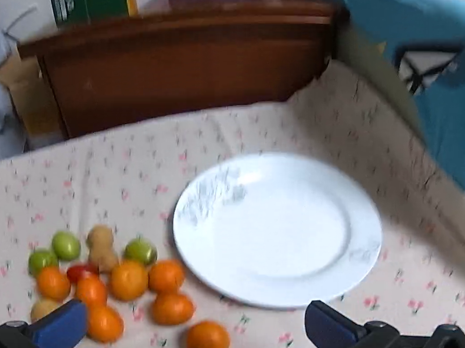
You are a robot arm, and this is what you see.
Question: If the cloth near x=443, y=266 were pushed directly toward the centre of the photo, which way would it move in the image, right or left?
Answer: left

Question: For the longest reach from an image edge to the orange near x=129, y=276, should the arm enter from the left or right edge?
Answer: right

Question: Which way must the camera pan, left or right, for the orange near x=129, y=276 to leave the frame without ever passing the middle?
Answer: right

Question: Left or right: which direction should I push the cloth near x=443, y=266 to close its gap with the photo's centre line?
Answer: left

